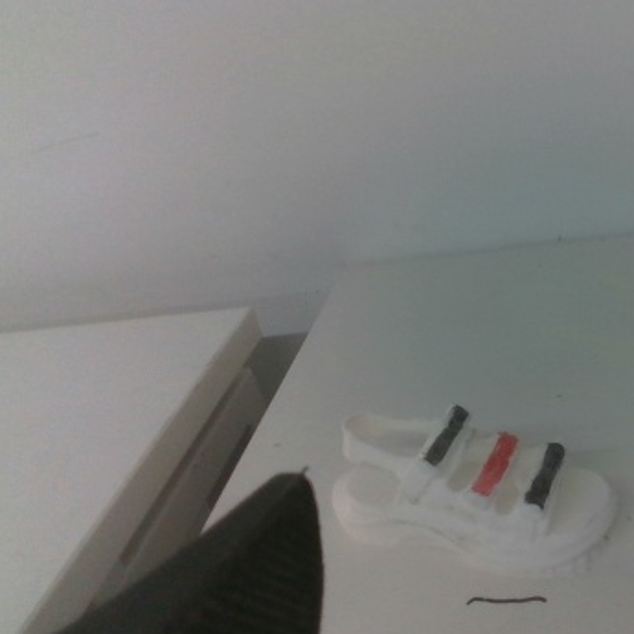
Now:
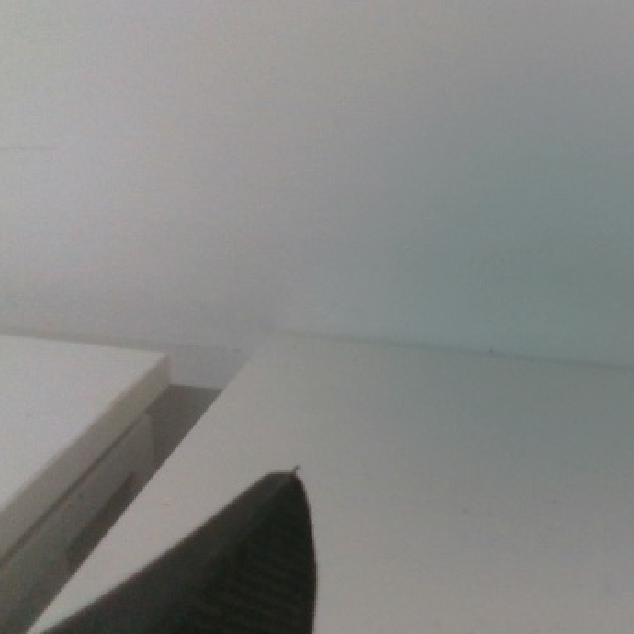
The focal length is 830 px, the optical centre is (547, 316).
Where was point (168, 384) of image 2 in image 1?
[259, 338]
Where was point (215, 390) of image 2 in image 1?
[303, 334]
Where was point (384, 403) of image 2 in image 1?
[465, 310]
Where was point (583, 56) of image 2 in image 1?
out of view
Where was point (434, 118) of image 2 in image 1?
[446, 7]
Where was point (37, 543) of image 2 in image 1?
[171, 503]
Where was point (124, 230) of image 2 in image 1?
[181, 199]
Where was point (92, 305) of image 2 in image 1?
[174, 279]
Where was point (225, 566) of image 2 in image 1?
on the gripper
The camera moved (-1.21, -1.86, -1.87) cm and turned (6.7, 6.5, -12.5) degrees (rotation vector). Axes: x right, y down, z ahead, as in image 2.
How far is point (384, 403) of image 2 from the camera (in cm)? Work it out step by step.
In image 1: (465, 310)
Lens distortion: small
Without the rotation = (465, 310) rotated by (-6.7, -6.5, 12.5) degrees = (361, 379)
Disparity in y = 379 - 403 = -24 px
Pixels from centre = 379 - 316 = 63 px
Depth = (focal length × move down - pixels from centre × move ahead) / disparity = (830 × (-1.86) - 63 × (-1.87)) / (-24) = (-1543.8 - (-117.81)) / (-24) = -1425.99 / (-24) = 59.4 cm
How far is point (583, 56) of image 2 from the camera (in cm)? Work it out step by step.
In image 1: out of view, so can't triangulate
Estimated depth ≈ 57.2 cm
